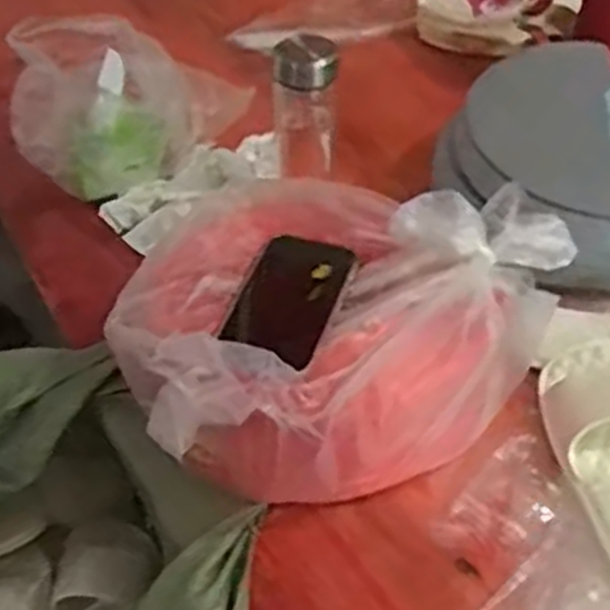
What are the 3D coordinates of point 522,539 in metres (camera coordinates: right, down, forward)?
(0.165, 0.179, 0.668)

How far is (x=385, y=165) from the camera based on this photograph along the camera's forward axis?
102.6 cm

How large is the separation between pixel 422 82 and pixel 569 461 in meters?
0.705

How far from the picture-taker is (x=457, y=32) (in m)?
1.183

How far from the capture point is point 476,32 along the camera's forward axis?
114.5 centimetres

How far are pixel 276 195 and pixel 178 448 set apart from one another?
257mm

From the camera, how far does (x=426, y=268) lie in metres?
0.718

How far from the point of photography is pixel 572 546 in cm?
66.3

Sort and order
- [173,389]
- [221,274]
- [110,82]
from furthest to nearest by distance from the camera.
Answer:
[110,82]
[221,274]
[173,389]

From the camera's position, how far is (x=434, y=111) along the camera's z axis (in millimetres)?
1267

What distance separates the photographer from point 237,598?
61.5 centimetres

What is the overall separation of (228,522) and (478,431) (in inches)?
8.84

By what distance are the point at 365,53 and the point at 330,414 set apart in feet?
2.545

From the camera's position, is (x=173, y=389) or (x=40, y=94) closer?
(x=173, y=389)

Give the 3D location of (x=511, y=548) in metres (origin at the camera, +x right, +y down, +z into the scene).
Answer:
(0.156, 0.184, 0.661)

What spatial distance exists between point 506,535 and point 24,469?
412mm

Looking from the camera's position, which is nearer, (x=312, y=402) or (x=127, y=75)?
(x=312, y=402)

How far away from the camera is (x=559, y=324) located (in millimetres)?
785

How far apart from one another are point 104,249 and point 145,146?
0.386 feet

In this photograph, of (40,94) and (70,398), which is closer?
(70,398)

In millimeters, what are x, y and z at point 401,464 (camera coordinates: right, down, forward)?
(75, 126, 688)

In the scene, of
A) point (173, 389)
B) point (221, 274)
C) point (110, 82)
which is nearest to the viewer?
point (173, 389)

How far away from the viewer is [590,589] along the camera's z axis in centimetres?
63.1
